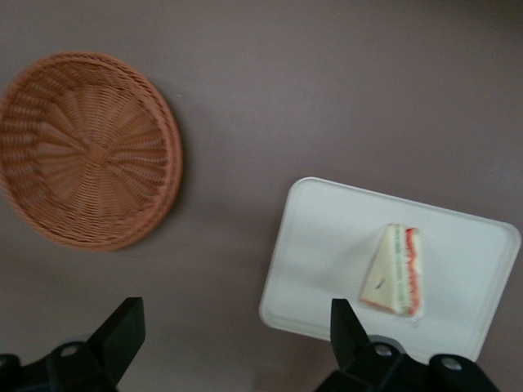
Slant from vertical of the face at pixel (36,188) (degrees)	38
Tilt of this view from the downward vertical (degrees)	8
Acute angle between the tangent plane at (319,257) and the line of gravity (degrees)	90
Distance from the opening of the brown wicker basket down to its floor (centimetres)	4.9
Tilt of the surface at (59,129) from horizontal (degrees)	1
